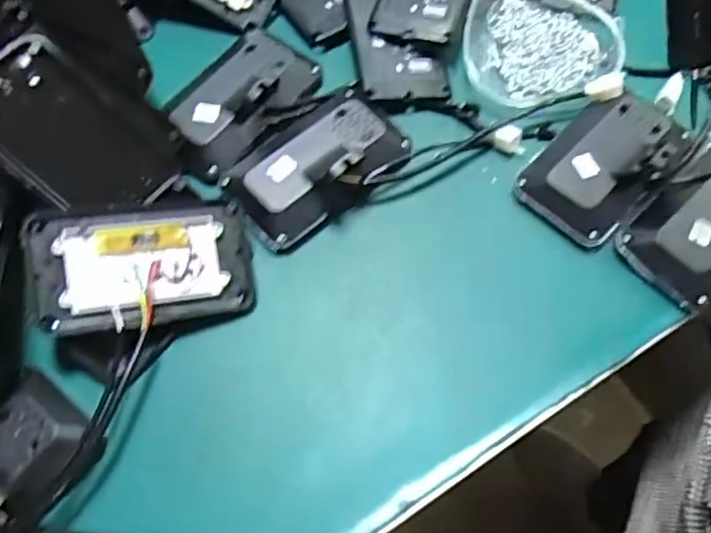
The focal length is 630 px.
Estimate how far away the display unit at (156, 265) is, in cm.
48.8
